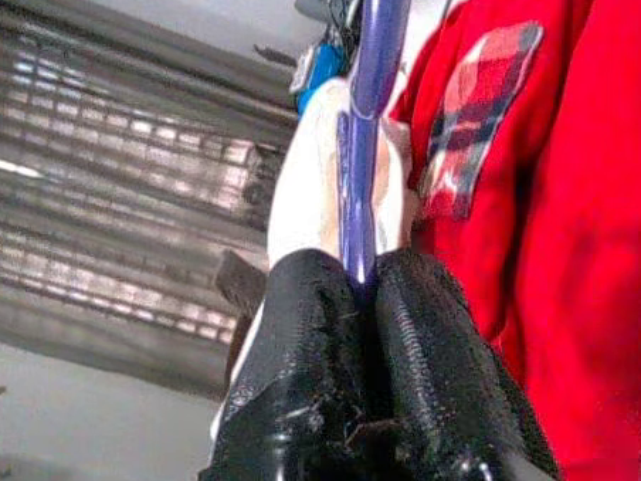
Q1. Identify whichever of the spot at pixel x=332, y=390 and the spot at pixel x=640, y=236 lies farther from the camera.
A1. the spot at pixel x=640, y=236

Q2. quick q: the spot at pixel x=577, y=390 under 0.3 m from the cam? Answer yes or no.
A2. yes

Q3. Of the spot at pixel x=407, y=417 and the spot at pixel x=538, y=298, which is a longer way from the camera?
A3. the spot at pixel x=538, y=298

Q4. Which one's further back, the spot at pixel x=438, y=278 or the spot at pixel x=592, y=444?
A4. the spot at pixel x=592, y=444

